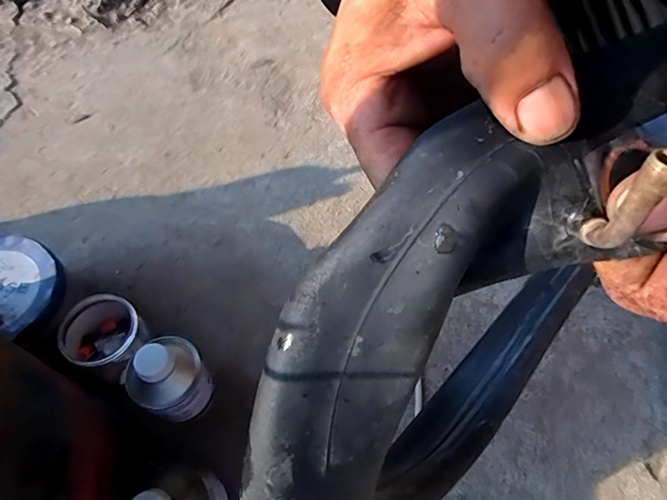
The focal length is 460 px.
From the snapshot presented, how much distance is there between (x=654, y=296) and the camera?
0.14 metres

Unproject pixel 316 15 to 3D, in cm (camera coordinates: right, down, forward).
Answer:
(-2.9, -40.8, 80.4)

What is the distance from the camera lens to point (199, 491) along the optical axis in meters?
0.38

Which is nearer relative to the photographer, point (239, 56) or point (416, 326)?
point (416, 326)

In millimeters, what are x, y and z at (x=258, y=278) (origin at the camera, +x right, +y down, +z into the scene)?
(-89, 34, 550)

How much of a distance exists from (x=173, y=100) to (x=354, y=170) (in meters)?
0.30

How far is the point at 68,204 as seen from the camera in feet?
1.96

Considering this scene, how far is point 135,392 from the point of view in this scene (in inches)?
16.40

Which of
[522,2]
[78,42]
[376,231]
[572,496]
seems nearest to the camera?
[522,2]

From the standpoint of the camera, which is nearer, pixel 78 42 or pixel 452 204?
pixel 452 204

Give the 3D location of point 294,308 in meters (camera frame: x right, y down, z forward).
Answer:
(-0.013, 0.019, 0.148)

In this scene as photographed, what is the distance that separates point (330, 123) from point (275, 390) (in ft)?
1.91

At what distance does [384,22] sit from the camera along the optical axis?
14.8cm

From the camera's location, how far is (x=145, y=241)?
572 millimetres

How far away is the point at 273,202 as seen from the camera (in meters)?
0.61

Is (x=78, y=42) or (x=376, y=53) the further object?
(x=78, y=42)

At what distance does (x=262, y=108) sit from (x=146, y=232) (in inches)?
10.23

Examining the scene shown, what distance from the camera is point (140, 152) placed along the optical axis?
2.119ft

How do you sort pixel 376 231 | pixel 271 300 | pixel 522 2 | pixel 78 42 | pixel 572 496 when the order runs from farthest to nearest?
pixel 78 42 → pixel 271 300 → pixel 572 496 → pixel 376 231 → pixel 522 2

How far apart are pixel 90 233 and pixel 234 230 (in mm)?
177

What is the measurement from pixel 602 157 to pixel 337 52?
0.293 feet

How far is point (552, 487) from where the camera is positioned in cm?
43.5

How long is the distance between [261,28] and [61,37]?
32.0 cm
